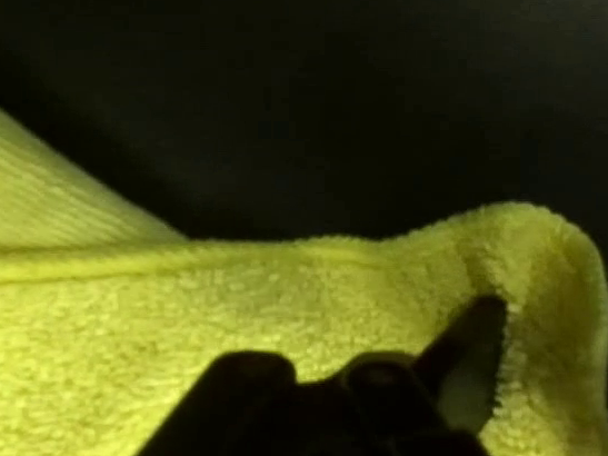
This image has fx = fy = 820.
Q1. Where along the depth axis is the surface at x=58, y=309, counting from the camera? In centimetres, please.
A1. Its depth is about 17.0 cm.

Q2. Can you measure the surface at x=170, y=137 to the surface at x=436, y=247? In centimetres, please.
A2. Approximately 6.1 cm.

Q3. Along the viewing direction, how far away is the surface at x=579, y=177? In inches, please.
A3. Its depth is about 6.8 in.

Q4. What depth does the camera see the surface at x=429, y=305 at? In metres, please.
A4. About 0.162 m from the camera.

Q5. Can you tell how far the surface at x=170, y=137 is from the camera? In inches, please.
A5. It's about 6.9 in away.

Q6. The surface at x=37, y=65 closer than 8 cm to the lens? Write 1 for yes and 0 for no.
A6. 0

